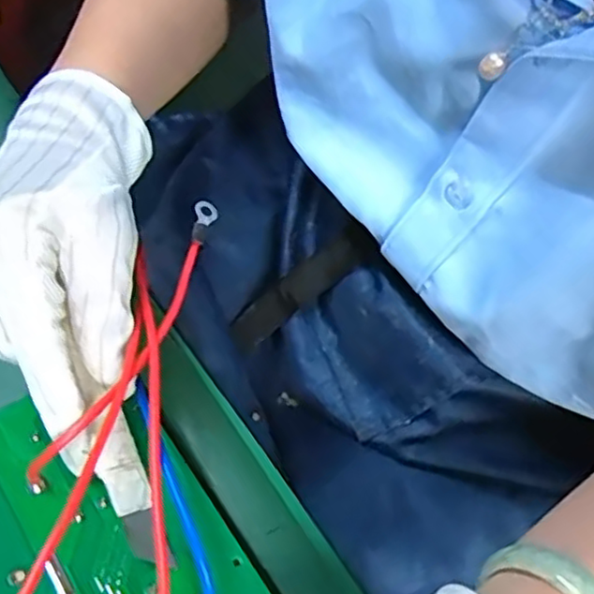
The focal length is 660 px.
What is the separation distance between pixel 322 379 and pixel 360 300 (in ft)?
0.221

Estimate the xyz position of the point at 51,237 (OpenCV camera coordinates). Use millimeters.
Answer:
(-92, -22, 241)

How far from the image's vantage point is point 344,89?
1.066ft

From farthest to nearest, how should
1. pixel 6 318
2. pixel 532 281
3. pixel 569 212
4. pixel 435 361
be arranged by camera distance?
pixel 435 361, pixel 532 281, pixel 569 212, pixel 6 318

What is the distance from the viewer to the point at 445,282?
12.88 inches

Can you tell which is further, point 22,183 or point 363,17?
point 363,17

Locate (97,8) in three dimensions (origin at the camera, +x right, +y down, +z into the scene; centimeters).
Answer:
(-11.0, -16.0, 35.2)

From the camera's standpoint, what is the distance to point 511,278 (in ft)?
0.992

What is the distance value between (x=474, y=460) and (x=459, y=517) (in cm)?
3.7

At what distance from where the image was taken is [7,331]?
0.796 feet

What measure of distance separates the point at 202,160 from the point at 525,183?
0.846 ft

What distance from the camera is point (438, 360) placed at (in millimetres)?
396

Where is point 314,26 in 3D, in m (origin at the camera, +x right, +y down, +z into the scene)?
(0.008, -0.129, 0.313)

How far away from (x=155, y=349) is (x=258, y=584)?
96mm

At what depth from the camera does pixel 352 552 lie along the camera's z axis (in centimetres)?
39.2

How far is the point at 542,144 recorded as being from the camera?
271mm

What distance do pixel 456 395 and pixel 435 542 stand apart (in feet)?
0.296

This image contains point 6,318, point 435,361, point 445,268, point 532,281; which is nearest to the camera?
point 6,318

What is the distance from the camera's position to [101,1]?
1.162 feet

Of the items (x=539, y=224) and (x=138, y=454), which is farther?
(x=539, y=224)

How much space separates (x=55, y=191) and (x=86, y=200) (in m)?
0.013

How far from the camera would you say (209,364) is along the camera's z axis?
1.293ft

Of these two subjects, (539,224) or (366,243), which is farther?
(366,243)
